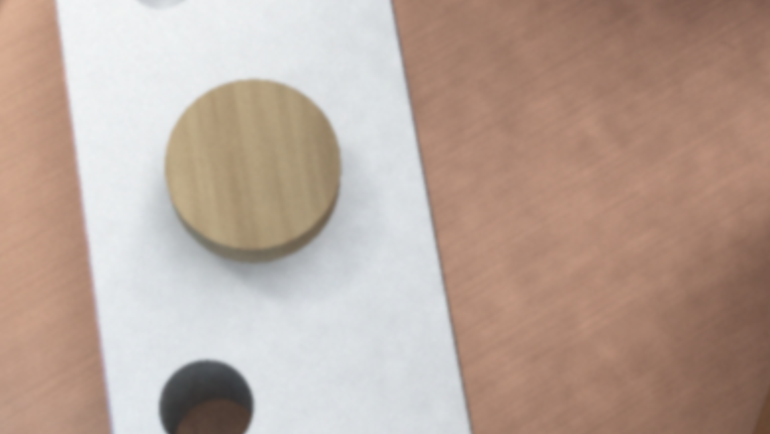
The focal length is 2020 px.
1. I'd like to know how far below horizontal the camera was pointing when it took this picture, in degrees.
76
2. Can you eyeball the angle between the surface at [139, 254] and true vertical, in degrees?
90
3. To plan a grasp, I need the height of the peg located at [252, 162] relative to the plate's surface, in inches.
0.3
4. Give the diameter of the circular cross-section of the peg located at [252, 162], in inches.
0.9
